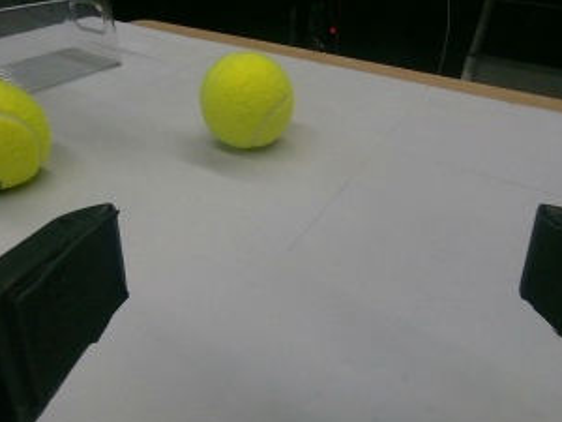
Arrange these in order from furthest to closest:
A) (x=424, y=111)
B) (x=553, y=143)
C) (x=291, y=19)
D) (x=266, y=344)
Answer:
1. (x=291, y=19)
2. (x=424, y=111)
3. (x=553, y=143)
4. (x=266, y=344)

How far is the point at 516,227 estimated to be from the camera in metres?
0.234

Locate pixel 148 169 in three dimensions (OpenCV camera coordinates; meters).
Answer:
(-0.088, -0.028, 0.274)

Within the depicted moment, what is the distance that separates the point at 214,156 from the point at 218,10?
53.90 inches

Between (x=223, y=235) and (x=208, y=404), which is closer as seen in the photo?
(x=208, y=404)

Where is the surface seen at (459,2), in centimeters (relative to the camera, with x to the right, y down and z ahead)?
(64.1, -74.5, 142.9)

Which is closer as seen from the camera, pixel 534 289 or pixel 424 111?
pixel 534 289

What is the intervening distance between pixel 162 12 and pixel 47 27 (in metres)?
1.116

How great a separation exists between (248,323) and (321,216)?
3.31 inches

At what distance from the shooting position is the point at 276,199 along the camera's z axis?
0.250 meters

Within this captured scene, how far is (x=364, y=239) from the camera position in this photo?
0.730 feet

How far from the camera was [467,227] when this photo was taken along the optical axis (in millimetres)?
232

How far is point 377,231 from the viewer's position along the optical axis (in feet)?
0.749

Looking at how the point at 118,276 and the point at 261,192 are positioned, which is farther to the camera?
the point at 261,192

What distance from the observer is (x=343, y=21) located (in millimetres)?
1762

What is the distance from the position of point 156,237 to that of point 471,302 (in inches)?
6.38

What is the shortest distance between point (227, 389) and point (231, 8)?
1.561 m

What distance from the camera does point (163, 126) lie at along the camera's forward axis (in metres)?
0.325

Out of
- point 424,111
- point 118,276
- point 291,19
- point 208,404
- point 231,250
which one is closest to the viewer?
point 118,276

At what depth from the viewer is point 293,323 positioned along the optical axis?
0.178 m

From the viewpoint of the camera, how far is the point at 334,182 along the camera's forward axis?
0.873ft

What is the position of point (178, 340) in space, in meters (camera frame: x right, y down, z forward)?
(-0.042, 0.054, 0.170)

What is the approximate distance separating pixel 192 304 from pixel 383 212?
0.404 ft
